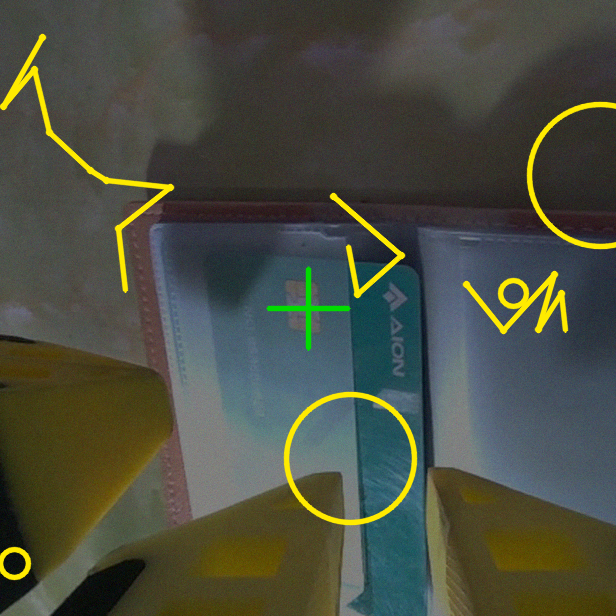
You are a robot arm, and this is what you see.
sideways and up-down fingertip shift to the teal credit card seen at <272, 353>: left: 2.5 cm, up: 0.5 cm
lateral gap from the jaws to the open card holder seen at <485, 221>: right: 1.8 cm
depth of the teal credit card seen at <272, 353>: 12.4 cm
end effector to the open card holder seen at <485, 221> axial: 2.8 cm
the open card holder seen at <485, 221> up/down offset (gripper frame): up: 3.9 cm
